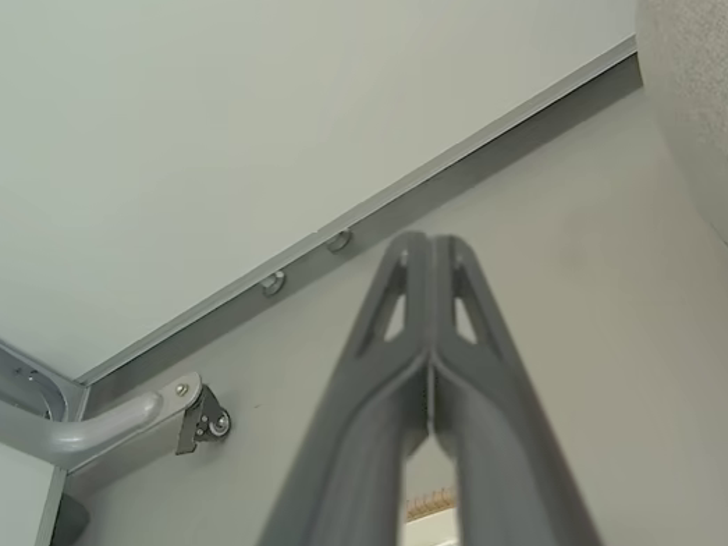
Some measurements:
| more remote of point column 80, row 433 and point column 526, row 298 | point column 80, row 433 |
| more remote of point column 624, row 282 and point column 593, row 114 | point column 593, row 114 |
| point column 49, row 36 range from camera | 0.638 m |
| point column 571, row 346 distance from lens | 0.626 m |
